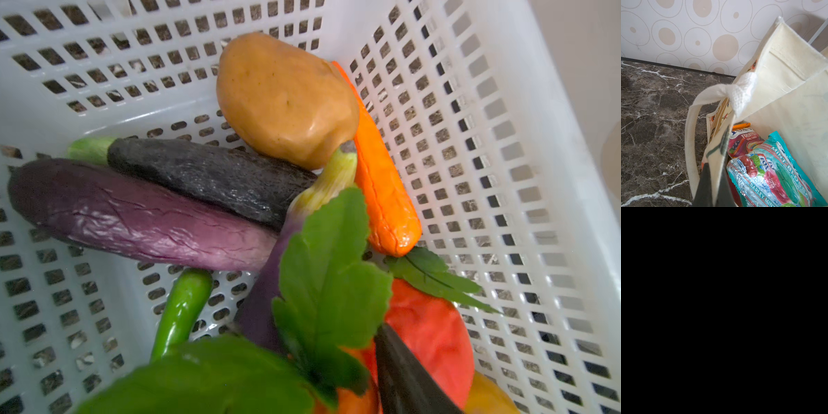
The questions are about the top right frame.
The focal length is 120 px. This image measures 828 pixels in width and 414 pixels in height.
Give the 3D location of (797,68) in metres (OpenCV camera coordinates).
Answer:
(0.081, -0.036, 0.138)

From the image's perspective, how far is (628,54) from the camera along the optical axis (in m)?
0.425

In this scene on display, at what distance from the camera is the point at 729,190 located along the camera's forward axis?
2.56 inches

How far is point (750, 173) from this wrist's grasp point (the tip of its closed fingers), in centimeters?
10.3

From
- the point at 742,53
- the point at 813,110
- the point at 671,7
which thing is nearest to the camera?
the point at 813,110

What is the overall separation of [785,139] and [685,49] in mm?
437

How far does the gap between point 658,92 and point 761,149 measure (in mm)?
351

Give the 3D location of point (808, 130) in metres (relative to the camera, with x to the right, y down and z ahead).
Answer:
(0.143, 0.043, 0.215)

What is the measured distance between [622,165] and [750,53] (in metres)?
0.544

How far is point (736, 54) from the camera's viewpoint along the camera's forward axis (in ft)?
1.622

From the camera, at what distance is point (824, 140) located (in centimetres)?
20.2

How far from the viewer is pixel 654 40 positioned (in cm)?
40.5

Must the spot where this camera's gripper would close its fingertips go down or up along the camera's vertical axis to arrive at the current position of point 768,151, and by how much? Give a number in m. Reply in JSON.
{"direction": "down", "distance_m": 0.028}

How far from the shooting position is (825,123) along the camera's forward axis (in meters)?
0.193

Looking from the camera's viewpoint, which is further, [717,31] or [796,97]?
[717,31]

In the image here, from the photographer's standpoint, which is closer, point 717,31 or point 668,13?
point 668,13

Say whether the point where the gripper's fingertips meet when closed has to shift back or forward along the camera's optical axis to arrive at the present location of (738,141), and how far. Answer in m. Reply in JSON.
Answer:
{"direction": "forward", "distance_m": 0.163}

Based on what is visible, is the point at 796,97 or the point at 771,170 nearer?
the point at 771,170

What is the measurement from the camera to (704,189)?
64 mm

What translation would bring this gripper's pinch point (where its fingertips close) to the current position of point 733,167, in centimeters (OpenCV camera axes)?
(2.3, 3.7, 7.8)

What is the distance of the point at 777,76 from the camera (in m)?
0.152

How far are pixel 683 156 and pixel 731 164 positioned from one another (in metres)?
0.179

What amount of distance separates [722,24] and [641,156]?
448mm

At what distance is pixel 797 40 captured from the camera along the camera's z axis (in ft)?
0.399

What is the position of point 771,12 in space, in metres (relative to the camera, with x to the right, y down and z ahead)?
(0.151, -0.277, 0.395)

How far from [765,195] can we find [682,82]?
0.395 metres

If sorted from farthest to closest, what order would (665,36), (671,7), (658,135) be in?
(665,36), (671,7), (658,135)
